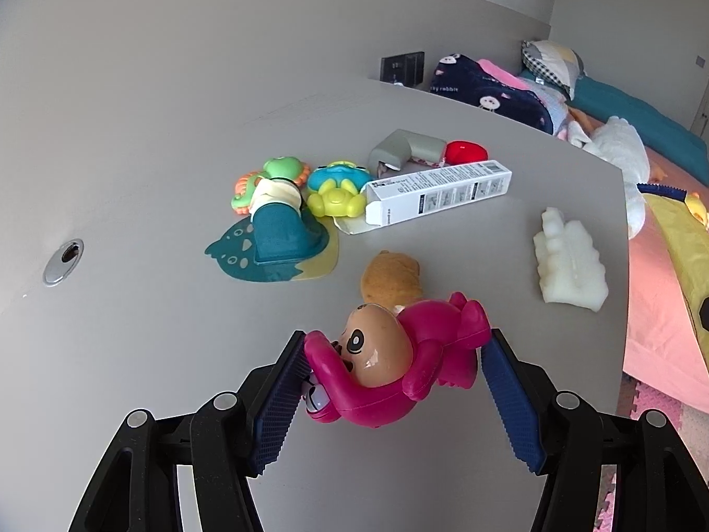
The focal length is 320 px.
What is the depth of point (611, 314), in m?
0.216
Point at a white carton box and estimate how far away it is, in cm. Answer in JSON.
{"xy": [439, 193], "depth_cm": 26.3}
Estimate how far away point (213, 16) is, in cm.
25.0
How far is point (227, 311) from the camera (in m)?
0.190
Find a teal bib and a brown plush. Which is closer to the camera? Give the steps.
Teal bib: pixel (277, 245), depth ≈ 21.6 cm
Brown plush: pixel (392, 274), depth ≈ 18.8 cm
Compare the depths: 18.8 < 21.6
Closer to the camera: brown plush
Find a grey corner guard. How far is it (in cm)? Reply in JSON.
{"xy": [405, 151], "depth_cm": 29.5}
